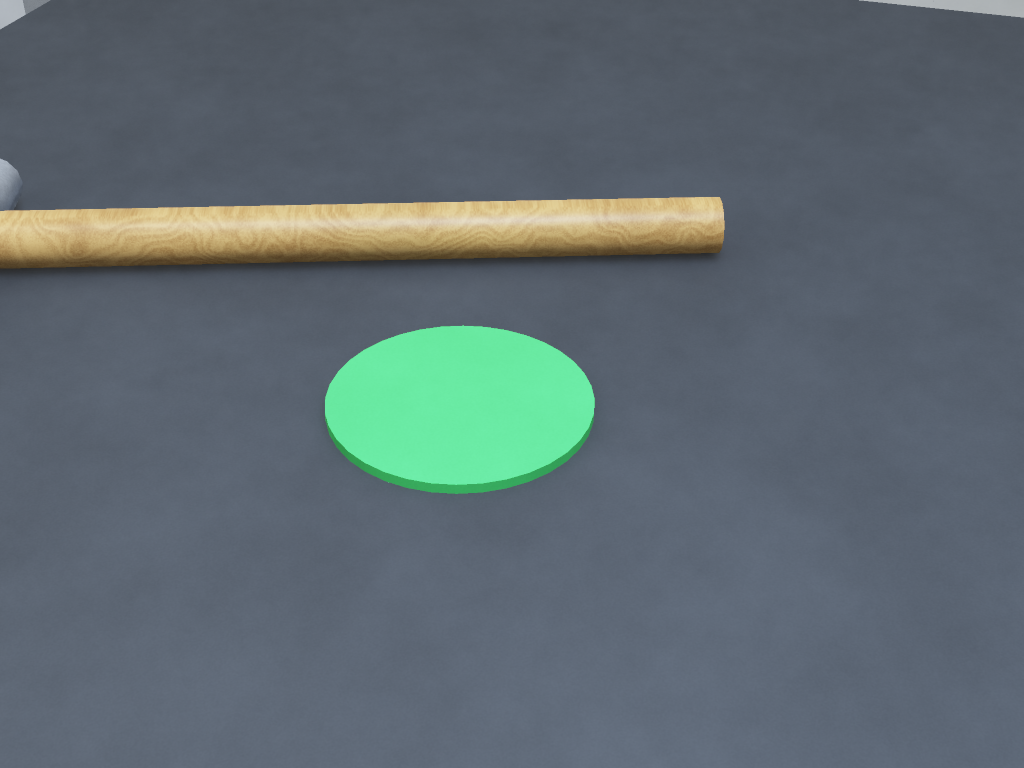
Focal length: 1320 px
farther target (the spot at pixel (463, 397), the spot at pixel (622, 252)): spot at pixel (622, 252)
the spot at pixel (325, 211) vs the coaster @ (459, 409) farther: spot at pixel (325, 211)
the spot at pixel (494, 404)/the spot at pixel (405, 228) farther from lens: spot at pixel (405, 228)
